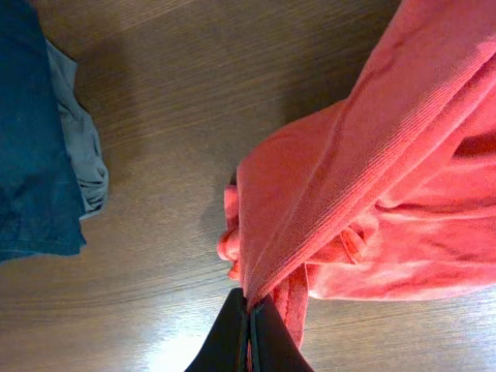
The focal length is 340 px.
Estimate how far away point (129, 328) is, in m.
0.388
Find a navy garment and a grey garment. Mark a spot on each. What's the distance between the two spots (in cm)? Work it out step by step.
Navy garment: at (2, 208), depth ≈ 31.0 cm
Grey garment: at (81, 134), depth ≈ 31.6 cm
Gap in the image plane ≈ 9.9 cm
Depth gap = 31.6 - 31.0 = 0.6 cm
Straight-line distance = sqrt(gap in the image plane^2 + depth gap^2) = sqrt(9.9^2 + 0.6^2) = 9.9 cm
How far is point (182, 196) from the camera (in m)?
0.341
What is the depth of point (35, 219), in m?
0.295
